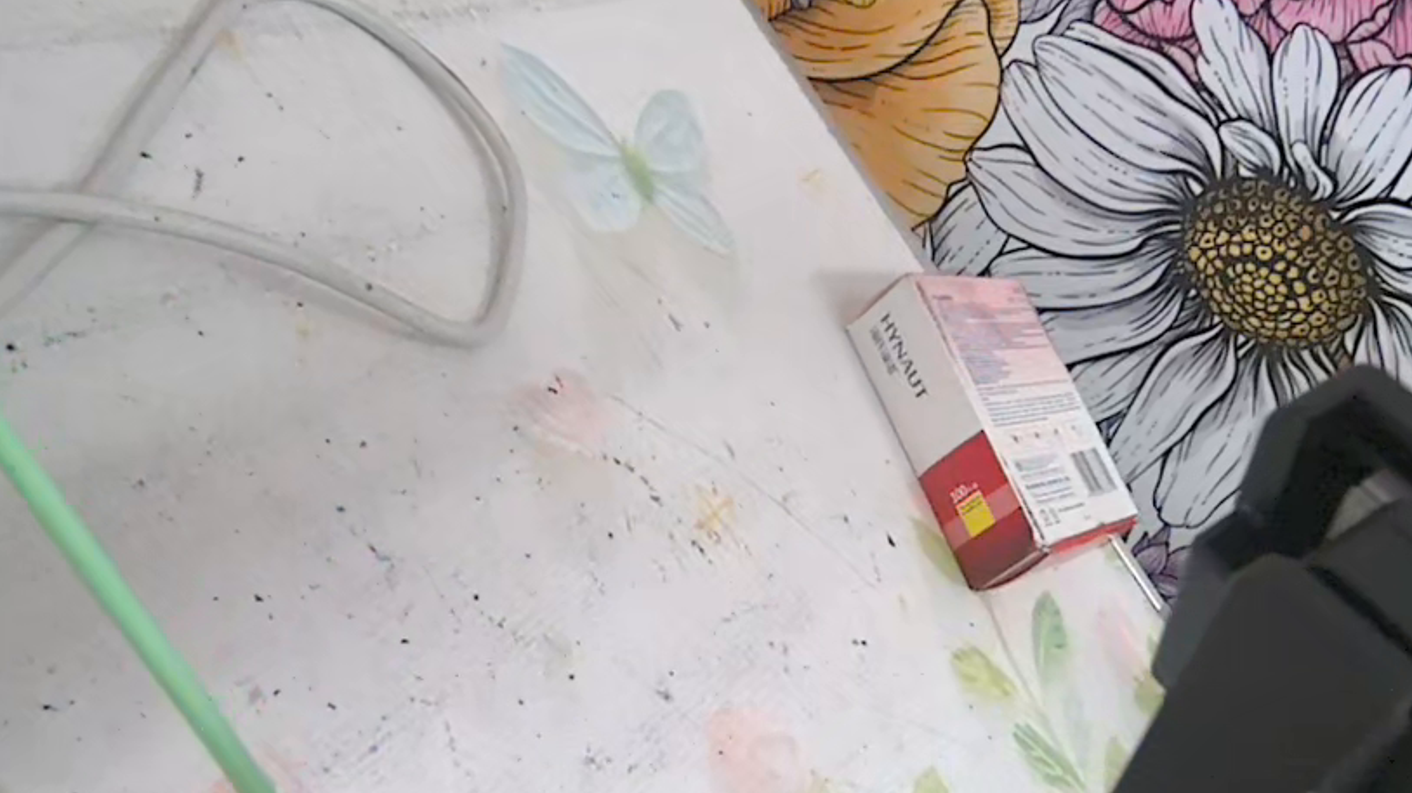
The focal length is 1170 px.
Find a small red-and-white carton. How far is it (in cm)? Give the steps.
Position in the image: (992, 429)
Edge pixels: (922, 274), (1055, 555)
Size in the image = sqrt((1055 - 922)^2 + (555 - 274)^2) = 311 px
Actual size ≈ 13.4 cm
Distance from the camera = focal length * actual size / size in the image = 1170 * 13.4 / 311 = 50.4 cm
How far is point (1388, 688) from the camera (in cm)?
11.5
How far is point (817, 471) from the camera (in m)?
0.489
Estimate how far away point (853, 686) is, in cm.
44.5
